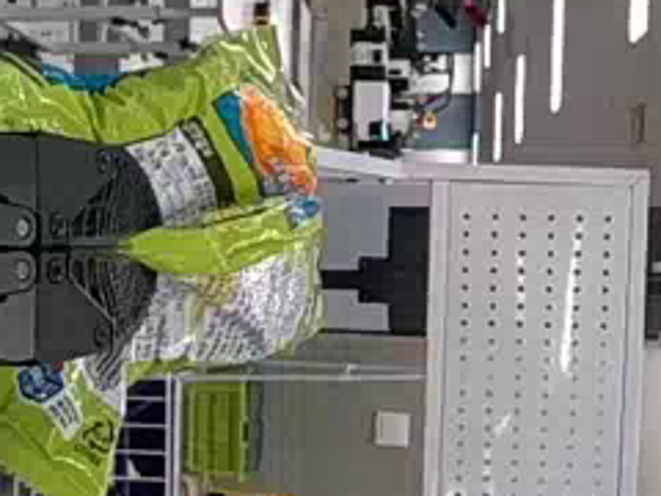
how far past point <408, 287> is point <185, 428>, depth-wise
Answer:
approx. 0.53 meters
Could you figure out which of point <516, 296> and point <15, 28> is farther away?
Answer:
point <15, 28>
Depth of point <541, 489> from the viewer?
Answer:
approx. 0.54 meters
